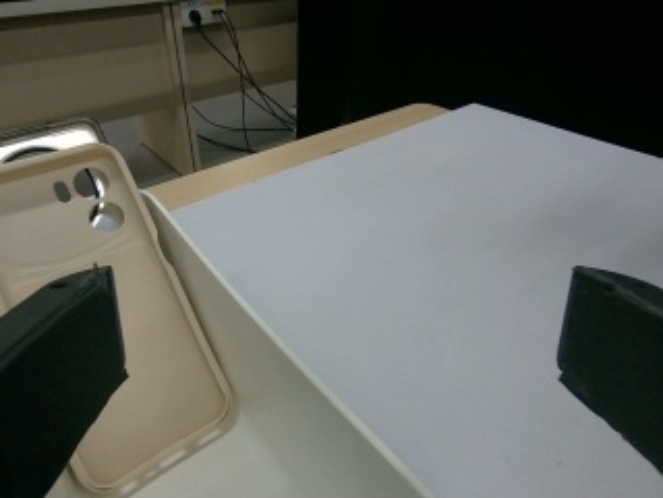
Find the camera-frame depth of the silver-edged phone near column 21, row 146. Around 23.2 cm.
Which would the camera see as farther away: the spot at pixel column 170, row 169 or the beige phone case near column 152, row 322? The spot at pixel column 170, row 169.
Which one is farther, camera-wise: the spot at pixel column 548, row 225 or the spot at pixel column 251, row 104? The spot at pixel column 251, row 104.
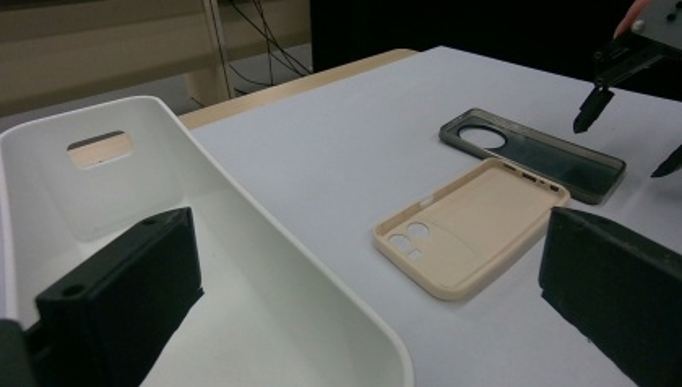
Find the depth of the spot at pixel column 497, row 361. Around 19.7 cm.
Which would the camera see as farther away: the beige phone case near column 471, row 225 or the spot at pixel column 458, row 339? The beige phone case near column 471, row 225.
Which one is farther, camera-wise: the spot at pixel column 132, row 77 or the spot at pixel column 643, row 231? The spot at pixel column 132, row 77.
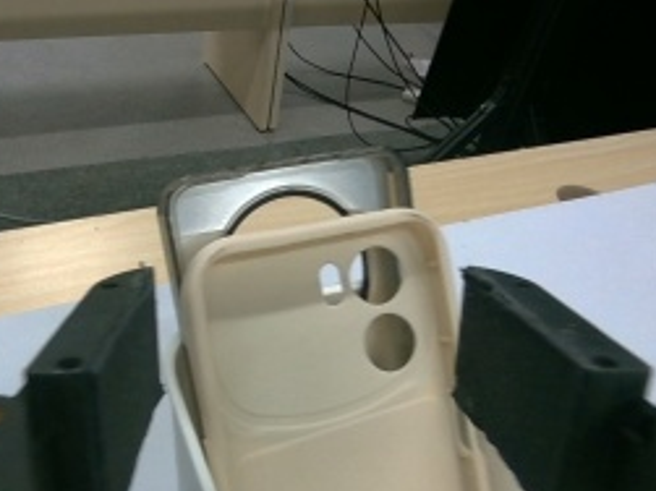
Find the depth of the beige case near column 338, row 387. Around 17.1 cm.
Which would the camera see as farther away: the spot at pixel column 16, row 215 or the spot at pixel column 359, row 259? The spot at pixel column 16, row 215.
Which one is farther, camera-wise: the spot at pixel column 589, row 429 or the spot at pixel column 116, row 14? The spot at pixel column 116, row 14.
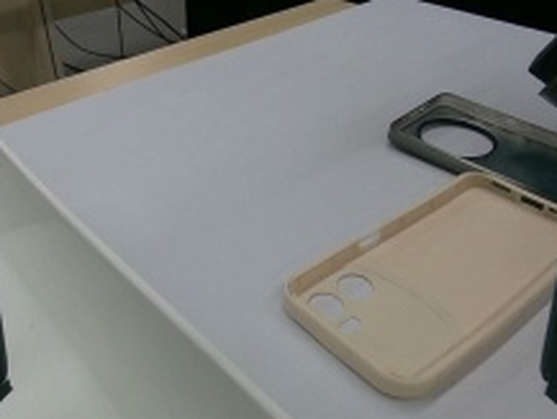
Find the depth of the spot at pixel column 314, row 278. Around 28.5 cm.
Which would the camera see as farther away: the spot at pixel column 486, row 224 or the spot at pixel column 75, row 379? The spot at pixel column 486, row 224.
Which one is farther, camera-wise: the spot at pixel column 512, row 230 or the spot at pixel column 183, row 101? The spot at pixel column 183, row 101.
